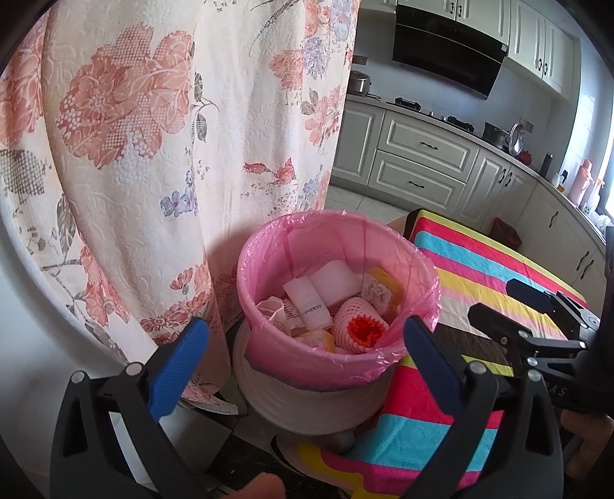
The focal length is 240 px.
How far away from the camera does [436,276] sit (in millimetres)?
251

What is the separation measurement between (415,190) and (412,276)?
1621 millimetres

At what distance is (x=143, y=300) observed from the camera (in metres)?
0.167

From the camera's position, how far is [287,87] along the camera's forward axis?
24.7cm

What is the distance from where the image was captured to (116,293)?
0.137 metres

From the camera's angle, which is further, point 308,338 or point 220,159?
point 308,338

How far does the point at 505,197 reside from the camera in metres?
1.318

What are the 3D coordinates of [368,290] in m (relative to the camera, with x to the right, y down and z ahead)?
(0.097, 0.058, 0.350)

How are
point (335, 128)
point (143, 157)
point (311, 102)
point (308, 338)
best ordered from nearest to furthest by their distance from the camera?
point (143, 157), point (308, 338), point (311, 102), point (335, 128)

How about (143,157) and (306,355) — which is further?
(306,355)

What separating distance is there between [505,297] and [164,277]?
57.5 cm

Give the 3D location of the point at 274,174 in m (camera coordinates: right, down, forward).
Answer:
(-0.044, -0.114, 0.329)

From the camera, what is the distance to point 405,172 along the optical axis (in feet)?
5.295

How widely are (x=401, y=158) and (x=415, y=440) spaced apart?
1766 millimetres

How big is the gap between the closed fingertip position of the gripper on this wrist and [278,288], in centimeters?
26.9

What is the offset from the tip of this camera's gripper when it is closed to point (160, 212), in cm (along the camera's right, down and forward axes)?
(-10.5, -6.4, 1.7)

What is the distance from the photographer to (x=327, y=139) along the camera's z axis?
0.531 m

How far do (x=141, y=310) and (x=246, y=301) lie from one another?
0.336ft

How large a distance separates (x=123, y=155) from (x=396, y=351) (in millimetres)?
263

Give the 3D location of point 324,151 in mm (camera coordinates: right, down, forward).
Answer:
(48, -246, 540)

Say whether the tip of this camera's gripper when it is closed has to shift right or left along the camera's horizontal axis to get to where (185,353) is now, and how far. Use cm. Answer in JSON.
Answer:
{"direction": "left", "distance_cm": 5.0}

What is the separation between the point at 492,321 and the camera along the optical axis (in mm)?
118

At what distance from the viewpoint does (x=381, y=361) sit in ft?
0.613

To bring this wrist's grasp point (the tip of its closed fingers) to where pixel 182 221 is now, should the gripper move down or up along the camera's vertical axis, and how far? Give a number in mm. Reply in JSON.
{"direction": "up", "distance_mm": 59}

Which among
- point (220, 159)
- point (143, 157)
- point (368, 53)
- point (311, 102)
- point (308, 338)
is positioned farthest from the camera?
point (368, 53)

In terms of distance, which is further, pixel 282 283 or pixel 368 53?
pixel 368 53

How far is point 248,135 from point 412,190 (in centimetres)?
171.2
